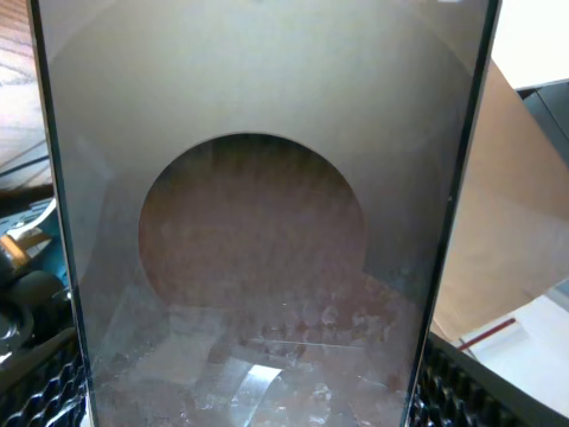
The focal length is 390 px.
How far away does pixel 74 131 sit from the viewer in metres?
0.070

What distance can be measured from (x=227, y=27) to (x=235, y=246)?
4.1 centimetres

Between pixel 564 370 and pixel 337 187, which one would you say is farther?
pixel 564 370

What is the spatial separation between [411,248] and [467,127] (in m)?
0.026

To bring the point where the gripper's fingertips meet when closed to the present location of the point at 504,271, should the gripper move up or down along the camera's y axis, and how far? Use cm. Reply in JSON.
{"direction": "down", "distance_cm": 9.3}

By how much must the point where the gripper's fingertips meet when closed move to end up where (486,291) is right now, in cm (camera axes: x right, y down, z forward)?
(46.0, 14.1, 80.7)

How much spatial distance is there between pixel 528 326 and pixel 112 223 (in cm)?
323.7

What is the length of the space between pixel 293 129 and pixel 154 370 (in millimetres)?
62

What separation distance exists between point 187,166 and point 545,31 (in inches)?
30.51

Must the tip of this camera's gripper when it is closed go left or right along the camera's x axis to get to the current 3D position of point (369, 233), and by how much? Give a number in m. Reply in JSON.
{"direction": "right", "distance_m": 0.027}

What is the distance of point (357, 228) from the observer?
0.081 m

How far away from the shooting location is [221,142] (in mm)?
74

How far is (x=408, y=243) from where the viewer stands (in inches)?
3.26

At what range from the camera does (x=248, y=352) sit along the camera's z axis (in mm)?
86

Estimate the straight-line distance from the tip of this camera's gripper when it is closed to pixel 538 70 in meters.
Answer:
0.840

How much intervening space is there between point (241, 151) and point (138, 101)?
21 mm

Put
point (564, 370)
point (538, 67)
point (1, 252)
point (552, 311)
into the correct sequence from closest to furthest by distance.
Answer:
point (1, 252)
point (538, 67)
point (564, 370)
point (552, 311)

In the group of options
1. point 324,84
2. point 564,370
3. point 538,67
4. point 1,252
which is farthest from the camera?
point 564,370

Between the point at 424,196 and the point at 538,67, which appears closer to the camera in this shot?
the point at 424,196

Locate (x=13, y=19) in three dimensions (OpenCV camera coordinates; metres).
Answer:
(-0.167, -0.120, 0.222)

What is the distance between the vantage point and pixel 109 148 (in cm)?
7.2

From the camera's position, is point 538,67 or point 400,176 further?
point 538,67

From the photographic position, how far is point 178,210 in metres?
0.077

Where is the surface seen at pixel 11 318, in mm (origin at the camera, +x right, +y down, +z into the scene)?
(-274, 105, 361)

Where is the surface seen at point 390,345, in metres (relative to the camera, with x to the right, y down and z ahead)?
(0.023, 0.029, 0.088)

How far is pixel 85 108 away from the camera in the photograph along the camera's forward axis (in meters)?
0.069

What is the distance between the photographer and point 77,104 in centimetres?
6.9
